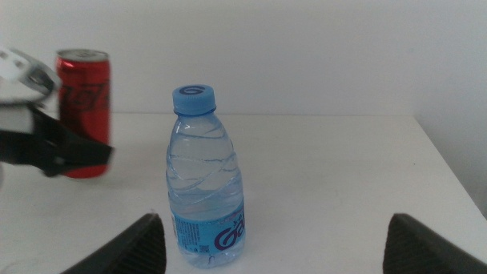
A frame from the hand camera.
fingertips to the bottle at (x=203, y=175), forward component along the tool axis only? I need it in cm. 15.8
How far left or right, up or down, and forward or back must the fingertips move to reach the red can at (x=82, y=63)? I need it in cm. 19.7 to the left, 1.9 up, 30.1 forward
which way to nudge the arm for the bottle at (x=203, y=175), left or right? left
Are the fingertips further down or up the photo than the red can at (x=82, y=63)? down
